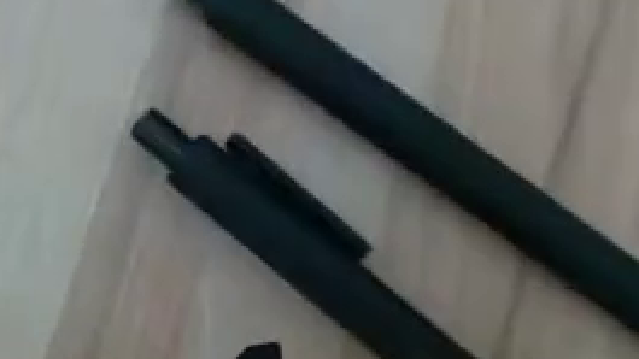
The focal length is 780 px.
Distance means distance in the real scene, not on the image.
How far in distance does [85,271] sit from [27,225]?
0.012 meters

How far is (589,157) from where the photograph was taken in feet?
0.440

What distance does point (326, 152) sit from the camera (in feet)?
0.429

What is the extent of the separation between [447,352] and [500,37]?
0.060 meters

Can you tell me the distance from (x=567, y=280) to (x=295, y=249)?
0.148 feet

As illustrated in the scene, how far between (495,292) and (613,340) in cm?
2.1

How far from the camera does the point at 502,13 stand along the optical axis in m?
0.137

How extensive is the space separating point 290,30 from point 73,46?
0.037 m

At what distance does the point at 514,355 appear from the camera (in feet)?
0.420

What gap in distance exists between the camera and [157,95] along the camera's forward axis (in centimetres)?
13.0

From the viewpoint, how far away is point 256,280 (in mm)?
127

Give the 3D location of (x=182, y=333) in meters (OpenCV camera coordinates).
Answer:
(-0.022, 0.025, 0.125)

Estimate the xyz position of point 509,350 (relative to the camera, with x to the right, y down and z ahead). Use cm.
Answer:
(3.1, 2.8, 12.8)

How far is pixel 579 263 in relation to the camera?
126 mm

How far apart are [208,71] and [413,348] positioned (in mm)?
57

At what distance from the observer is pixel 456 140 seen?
12.8 centimetres

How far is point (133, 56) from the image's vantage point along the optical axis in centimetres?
13.1

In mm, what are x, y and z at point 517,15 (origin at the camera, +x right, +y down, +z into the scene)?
(33, -28, 137)
